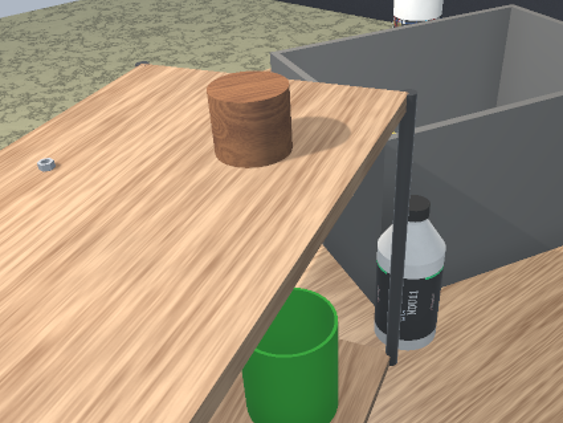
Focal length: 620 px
Comparing the cylinder at x=251, y=118 and point x=273, y=393, the smaller distance from the camera belongs to the cylinder at x=251, y=118.
In the real scene, the cylinder at x=251, y=118 and point x=558, y=190 are separated by 51.0 cm, point to point.
The estimated depth of the mug at x=300, y=379 from the camera is 52.7 cm.
Point x=12, y=253 is at a depth of 34.3 cm.
Between point x=5, y=275 and point x=558, y=190, the lens is nearest to point x=5, y=275.
The distance of point x=329, y=239 from the mug at x=300, y=379 is about 31.7 cm.
The photo places point x=237, y=157 at a depth of 40.7 cm.
From the viewpoint of this photo, point x=290, y=310 is 60.0 cm away.
